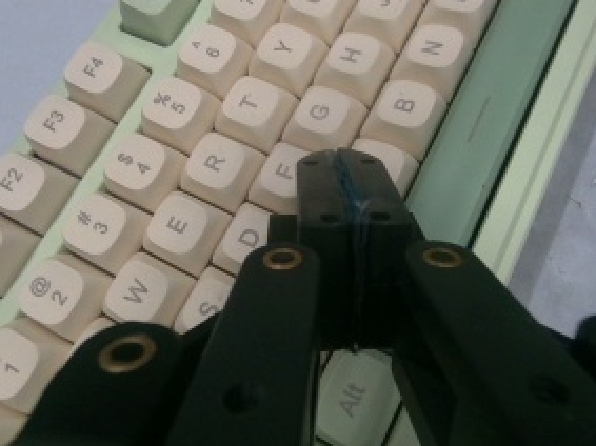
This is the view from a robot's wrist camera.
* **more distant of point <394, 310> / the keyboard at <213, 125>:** The keyboard at <213, 125>.
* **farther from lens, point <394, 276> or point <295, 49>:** Point <295, 49>.
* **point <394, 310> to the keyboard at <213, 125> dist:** 2.9 in.
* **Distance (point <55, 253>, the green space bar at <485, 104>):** 4.6 in.
